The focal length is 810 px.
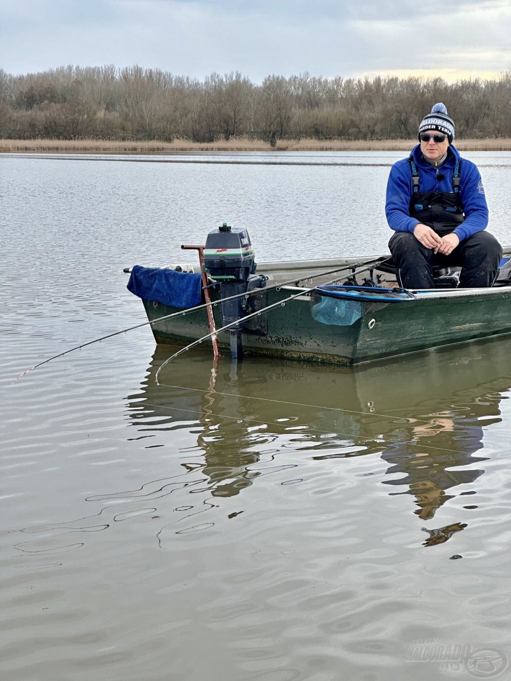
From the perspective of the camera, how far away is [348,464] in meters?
3.87

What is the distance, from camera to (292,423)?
14.9 feet

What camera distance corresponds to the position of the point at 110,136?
59.5 meters

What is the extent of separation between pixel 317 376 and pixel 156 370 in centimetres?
117

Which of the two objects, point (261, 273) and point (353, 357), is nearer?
point (353, 357)

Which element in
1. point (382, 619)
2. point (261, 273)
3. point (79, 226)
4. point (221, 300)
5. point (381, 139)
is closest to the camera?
point (382, 619)

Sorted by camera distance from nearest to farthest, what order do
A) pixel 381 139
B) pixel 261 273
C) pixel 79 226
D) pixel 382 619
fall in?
pixel 382 619
pixel 261 273
pixel 79 226
pixel 381 139

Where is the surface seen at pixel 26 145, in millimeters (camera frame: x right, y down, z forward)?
(-15040, -12774, 53000)

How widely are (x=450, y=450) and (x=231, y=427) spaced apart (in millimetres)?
1195

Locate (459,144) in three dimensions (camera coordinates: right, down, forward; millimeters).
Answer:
(9337, -9012, 37031)

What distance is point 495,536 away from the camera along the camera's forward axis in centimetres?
304

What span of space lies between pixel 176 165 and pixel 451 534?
129ft

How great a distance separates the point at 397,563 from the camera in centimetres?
285

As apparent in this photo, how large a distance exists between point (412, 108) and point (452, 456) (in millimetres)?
51746

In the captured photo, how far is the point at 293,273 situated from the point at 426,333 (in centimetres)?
173

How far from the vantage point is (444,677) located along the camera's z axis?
225 centimetres

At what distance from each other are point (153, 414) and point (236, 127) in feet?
183

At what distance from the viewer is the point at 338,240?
13531mm

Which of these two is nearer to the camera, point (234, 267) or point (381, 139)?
point (234, 267)

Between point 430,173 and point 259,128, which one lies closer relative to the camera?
point 430,173

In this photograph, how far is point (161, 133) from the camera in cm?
5747

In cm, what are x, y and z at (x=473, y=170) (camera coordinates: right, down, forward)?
(157, -122, 579)

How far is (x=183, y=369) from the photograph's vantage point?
5867 millimetres
